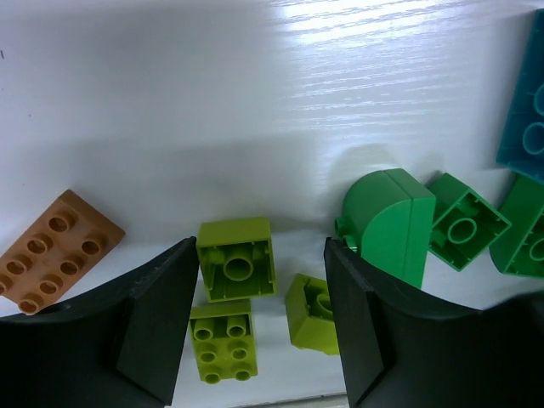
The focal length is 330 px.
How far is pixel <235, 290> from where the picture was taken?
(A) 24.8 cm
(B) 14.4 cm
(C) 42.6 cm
B
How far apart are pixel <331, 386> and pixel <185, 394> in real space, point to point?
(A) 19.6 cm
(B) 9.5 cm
B
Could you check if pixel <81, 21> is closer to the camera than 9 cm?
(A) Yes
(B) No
B
